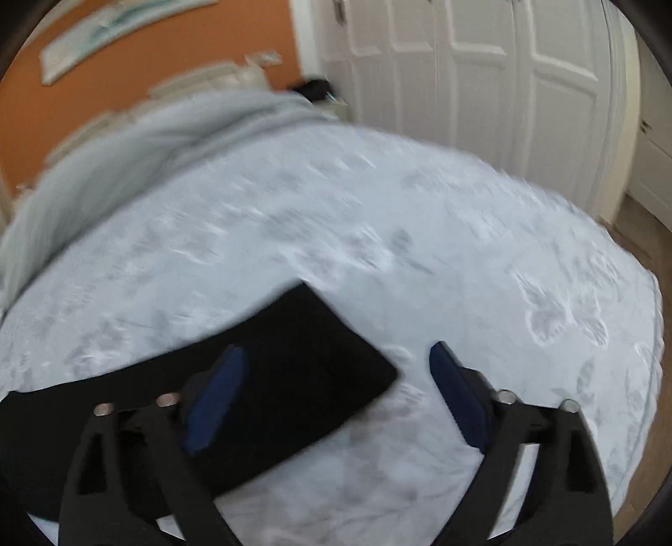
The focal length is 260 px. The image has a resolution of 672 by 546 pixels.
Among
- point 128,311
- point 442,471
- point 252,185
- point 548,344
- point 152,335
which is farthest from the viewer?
point 252,185

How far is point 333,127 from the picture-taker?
0.792 meters

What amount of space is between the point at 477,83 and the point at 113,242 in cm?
139.2

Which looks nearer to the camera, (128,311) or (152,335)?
(152,335)

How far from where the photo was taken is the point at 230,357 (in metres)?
0.097

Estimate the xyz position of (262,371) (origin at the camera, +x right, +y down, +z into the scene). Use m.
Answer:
(-0.054, 0.074, 0.179)

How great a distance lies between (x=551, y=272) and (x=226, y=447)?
1.159 feet

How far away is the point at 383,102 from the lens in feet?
4.326

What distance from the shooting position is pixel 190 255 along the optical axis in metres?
0.328

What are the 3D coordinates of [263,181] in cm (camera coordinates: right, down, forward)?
(-14.3, -18.4, 48.4)

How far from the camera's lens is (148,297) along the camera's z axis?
27.5 cm

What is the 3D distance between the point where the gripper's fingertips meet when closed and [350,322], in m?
0.087

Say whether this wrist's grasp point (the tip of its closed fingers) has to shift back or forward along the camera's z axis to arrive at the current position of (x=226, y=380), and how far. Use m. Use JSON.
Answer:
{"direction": "back", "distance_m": 0.041}

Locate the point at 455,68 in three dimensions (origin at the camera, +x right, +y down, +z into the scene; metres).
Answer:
(0.552, -0.927, 0.796)

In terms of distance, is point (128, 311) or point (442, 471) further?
point (128, 311)

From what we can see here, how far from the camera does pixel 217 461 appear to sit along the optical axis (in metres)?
0.131

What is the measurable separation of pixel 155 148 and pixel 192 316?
73.0cm

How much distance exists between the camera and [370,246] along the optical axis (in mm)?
285

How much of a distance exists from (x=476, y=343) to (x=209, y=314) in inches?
9.84

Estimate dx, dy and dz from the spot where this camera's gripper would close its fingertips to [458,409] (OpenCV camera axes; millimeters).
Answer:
(45, 14, -50)

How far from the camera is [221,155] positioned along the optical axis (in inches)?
29.46

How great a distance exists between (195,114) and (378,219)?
85.7cm

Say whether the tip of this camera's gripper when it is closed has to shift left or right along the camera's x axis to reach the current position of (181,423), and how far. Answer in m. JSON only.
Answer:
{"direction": "left", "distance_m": 0.047}

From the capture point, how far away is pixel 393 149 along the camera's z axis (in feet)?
1.755

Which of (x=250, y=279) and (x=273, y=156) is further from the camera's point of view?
(x=273, y=156)

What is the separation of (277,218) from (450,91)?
1.142 metres

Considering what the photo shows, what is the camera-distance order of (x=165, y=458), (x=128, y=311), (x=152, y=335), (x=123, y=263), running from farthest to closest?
(x=123, y=263) → (x=128, y=311) → (x=152, y=335) → (x=165, y=458)
